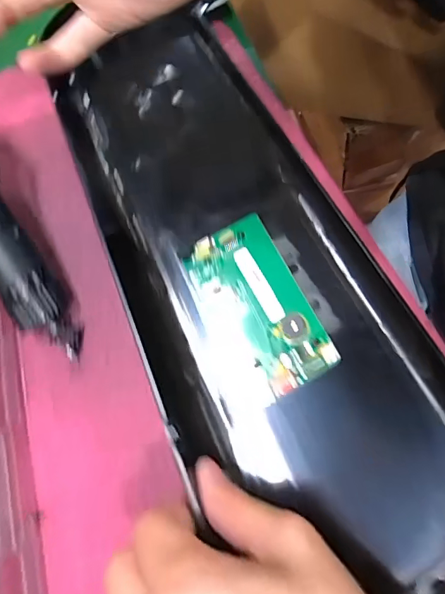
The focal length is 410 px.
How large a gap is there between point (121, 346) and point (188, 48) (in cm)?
24.6

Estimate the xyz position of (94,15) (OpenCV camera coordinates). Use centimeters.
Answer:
(-6.7, -14.5, 18.6)

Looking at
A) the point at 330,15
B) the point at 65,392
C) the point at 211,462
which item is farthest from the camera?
the point at 330,15

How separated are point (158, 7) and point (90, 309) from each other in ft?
0.67

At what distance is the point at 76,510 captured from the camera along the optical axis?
0.936 feet

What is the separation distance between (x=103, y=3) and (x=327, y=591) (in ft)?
0.87

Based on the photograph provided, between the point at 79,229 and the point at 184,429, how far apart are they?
0.16 metres

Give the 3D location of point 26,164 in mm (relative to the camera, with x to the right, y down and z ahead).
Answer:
(-162, -117, 345)

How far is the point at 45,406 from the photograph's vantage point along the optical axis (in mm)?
300

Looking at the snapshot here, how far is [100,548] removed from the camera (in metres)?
0.28

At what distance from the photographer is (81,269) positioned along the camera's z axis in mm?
317

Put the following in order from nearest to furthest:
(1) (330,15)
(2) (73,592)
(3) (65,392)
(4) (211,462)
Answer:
1. (4) (211,462)
2. (2) (73,592)
3. (3) (65,392)
4. (1) (330,15)

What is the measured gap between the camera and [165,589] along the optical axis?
184mm

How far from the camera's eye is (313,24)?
41.9 cm

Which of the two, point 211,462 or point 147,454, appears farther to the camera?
point 147,454

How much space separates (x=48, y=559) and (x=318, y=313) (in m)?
0.19

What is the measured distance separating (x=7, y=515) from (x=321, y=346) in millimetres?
186

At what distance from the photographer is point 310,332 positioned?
26.5 cm

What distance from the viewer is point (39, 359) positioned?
30.4 cm

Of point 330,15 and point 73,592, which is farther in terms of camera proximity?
point 330,15

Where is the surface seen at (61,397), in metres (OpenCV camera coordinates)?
(-0.097, 0.050, 0.302)

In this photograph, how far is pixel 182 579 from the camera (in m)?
0.18
